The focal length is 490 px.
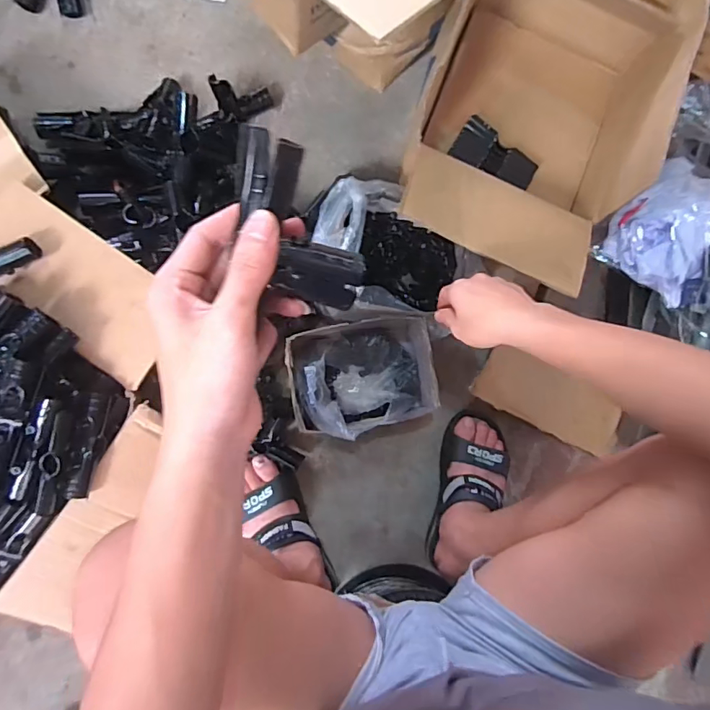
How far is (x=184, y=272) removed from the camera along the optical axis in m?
0.287

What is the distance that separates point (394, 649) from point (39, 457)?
0.448 m

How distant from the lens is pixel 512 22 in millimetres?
793

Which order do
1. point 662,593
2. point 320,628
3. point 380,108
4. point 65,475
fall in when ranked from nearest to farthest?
point 662,593, point 320,628, point 65,475, point 380,108

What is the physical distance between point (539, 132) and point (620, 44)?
0.196 metres

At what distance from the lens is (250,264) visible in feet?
0.862

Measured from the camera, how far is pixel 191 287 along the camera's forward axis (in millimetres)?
285

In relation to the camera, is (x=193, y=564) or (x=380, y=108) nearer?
(x=193, y=564)

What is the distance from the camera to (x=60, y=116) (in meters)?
0.756

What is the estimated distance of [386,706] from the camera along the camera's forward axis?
362 millimetres

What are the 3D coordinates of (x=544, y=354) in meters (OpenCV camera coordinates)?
(0.176, 0.000, 0.458)

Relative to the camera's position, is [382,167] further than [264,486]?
Yes

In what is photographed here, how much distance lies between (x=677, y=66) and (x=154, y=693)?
80.4 centimetres

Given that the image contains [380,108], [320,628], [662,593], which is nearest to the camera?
[662,593]

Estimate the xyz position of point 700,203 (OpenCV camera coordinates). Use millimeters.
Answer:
(498, -217, 716)

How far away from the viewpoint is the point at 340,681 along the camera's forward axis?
1.552 ft

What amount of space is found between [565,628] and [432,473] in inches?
13.40

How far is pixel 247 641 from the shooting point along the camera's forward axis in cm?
38.2

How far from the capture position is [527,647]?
49.3 cm

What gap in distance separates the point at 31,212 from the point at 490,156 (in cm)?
63.1

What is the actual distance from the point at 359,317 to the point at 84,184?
45.1cm

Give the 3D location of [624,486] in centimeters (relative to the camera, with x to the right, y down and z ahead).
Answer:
(26.3, 12.9, 47.4)
